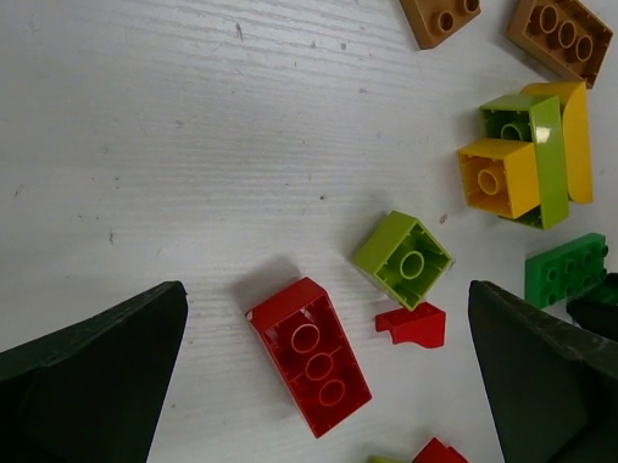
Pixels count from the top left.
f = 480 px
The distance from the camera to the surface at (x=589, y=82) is 25 cm.
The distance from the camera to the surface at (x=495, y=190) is 22 cm.
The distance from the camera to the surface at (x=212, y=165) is 18 cm.
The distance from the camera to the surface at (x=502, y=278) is 27 cm.
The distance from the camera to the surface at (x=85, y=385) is 10 cm.
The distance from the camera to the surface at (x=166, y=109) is 17 cm.
